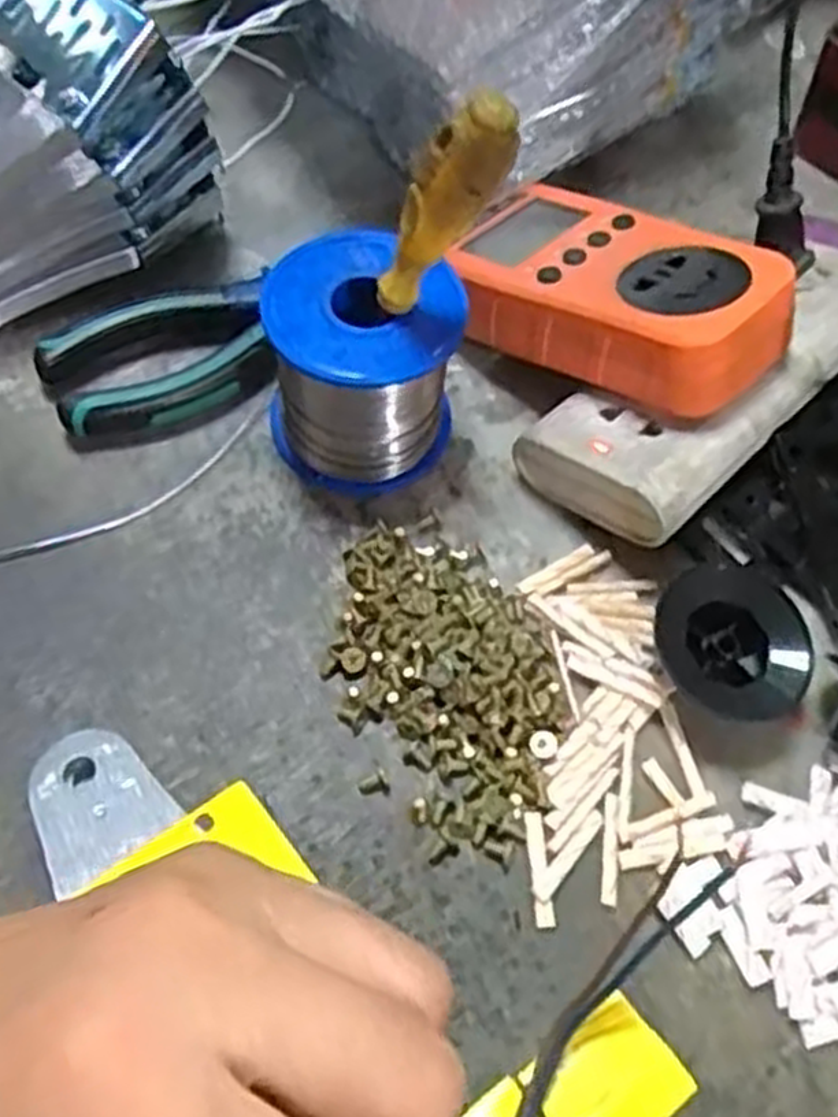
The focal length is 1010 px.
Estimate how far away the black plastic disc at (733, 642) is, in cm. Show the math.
Edges: (655, 642), (812, 642)
Real size ≈ 4.8 cm
Size in the image = 812 - 655 = 157 px
Depth = focal length * real size / size in the image = 1010 * 4.8 / 157 = 30.9 cm
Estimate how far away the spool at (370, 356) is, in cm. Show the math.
Edges: (365, 227), (365, 489)
Real size ≈ 8.9 cm
Size in the image = 489 - 227 = 262 px
Depth = focal length * real size / size in the image = 1010 * 8.9 / 262 = 34.3 cm
